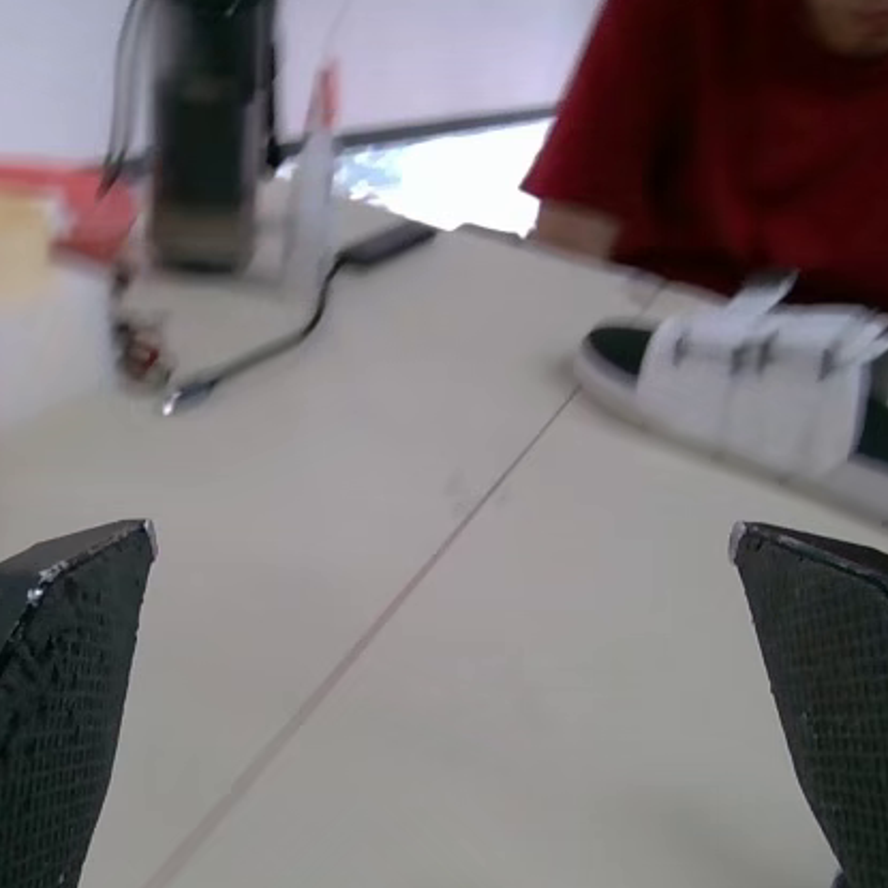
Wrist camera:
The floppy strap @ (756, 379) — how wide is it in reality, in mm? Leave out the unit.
105
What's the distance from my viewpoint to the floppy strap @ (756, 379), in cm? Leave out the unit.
40.8
